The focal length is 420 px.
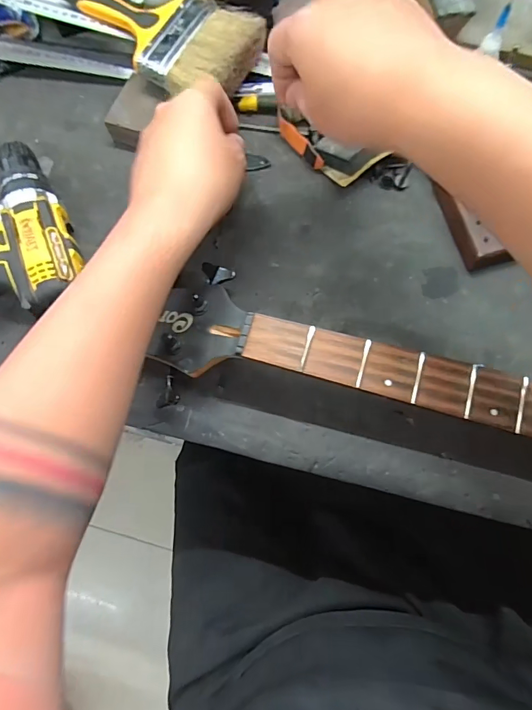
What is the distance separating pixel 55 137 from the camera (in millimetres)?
486

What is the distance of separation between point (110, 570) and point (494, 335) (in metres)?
0.965

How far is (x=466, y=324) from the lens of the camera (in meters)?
0.388

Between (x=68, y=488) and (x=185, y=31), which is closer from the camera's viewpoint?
(x=68, y=488)

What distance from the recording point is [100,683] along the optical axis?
868mm

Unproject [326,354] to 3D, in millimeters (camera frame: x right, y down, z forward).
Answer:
(47, 1, 329)

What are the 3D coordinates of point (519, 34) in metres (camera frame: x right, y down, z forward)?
(0.282, -0.353, 0.487)

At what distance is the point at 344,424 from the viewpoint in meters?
0.361

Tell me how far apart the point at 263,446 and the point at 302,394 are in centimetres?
5.7

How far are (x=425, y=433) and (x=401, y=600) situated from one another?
0.222m

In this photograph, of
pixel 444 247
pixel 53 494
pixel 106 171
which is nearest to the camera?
pixel 53 494

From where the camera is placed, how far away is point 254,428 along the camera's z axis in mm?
366

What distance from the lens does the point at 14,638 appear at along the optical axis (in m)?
0.194

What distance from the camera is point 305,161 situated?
0.453 meters

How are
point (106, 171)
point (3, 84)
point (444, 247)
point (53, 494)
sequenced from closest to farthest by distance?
point (53, 494)
point (444, 247)
point (106, 171)
point (3, 84)

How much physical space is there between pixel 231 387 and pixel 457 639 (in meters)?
0.357

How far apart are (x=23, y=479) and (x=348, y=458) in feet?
0.789

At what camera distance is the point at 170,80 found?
1.421ft

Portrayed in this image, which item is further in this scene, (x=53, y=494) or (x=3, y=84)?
(x=3, y=84)

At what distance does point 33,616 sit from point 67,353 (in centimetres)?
14.5

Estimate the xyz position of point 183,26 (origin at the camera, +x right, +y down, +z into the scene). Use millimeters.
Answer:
(-81, -325, 444)

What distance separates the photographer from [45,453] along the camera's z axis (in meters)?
0.233

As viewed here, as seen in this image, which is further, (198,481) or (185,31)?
(198,481)
